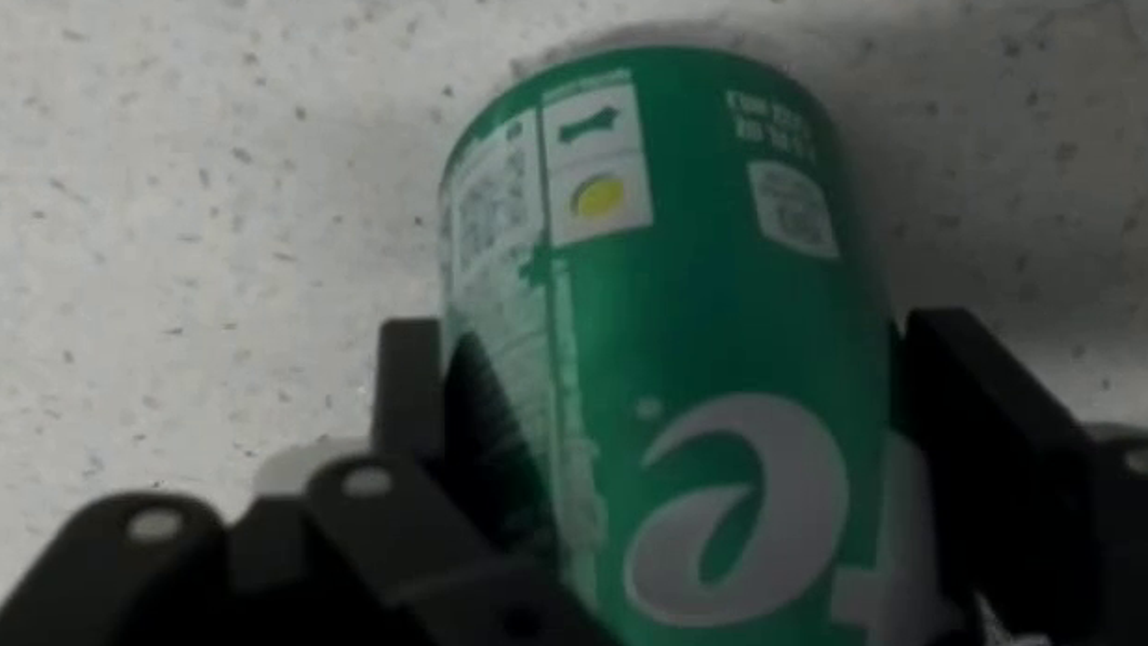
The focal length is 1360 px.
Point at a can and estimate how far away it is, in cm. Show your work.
Pixel: (713, 276)
Edges: (497, 401), (889, 346)
Apparent size = √((889 - 497)² + (401 - 346)²) = 396 px
Actual size ≈ 4.4 cm
Distance from the camera = focal length × actual size / apparent size = 1360 × 4.4 / 396 = 15.1 cm
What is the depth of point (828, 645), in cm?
13.2
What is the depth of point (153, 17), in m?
0.18
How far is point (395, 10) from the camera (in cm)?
18.1
